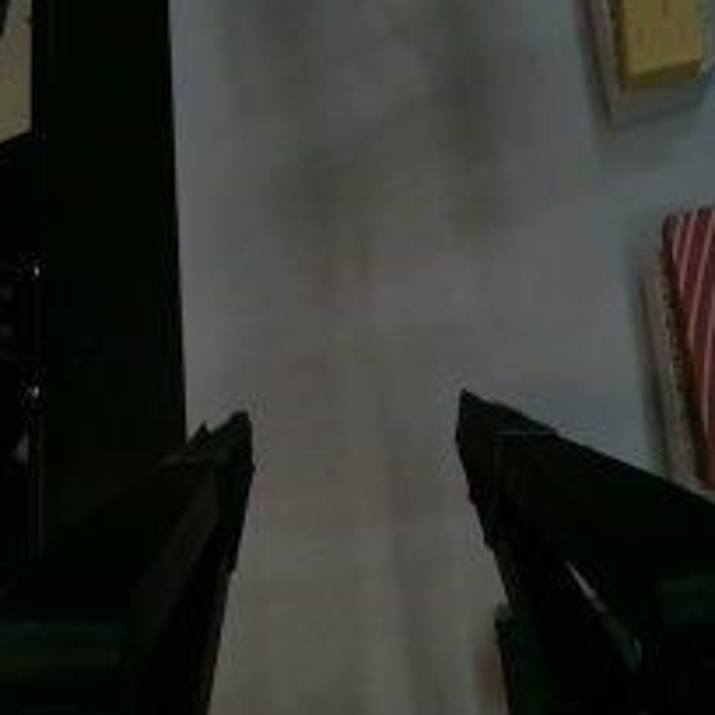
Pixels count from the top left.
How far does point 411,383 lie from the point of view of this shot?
253 mm.
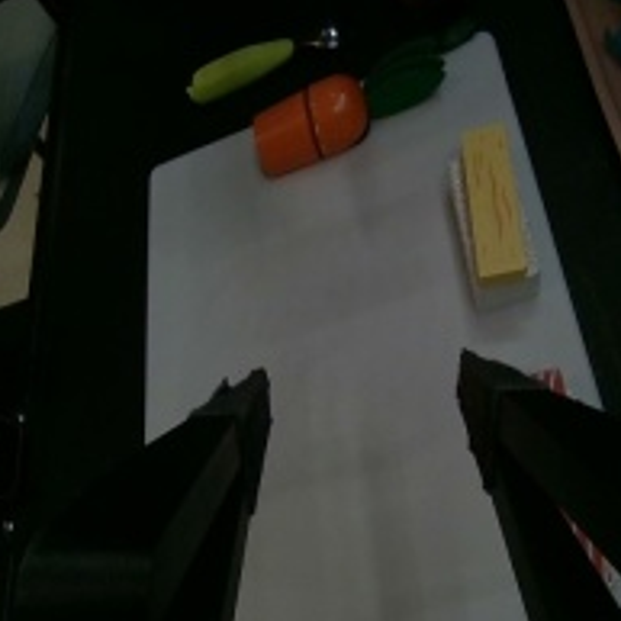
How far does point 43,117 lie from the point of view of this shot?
835 mm.
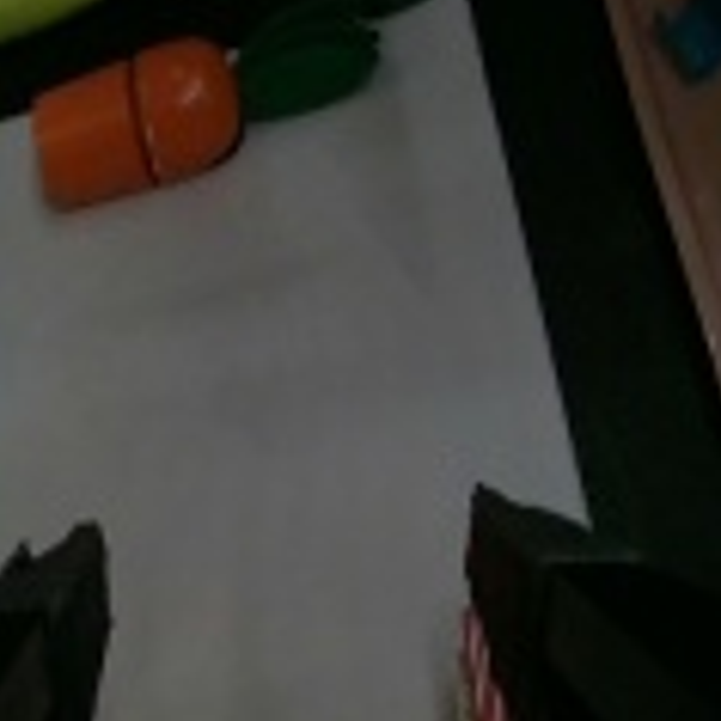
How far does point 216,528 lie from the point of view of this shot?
320 mm.
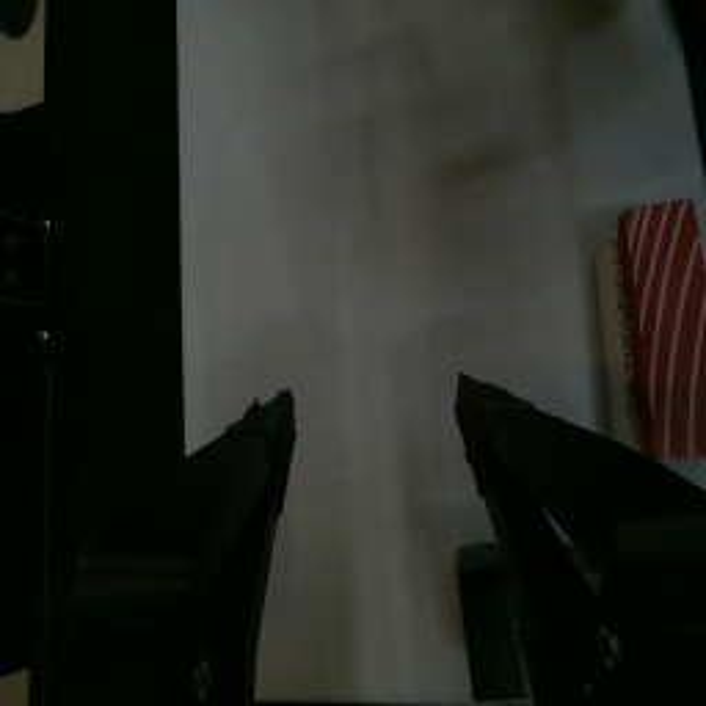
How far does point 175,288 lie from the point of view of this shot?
254 mm.
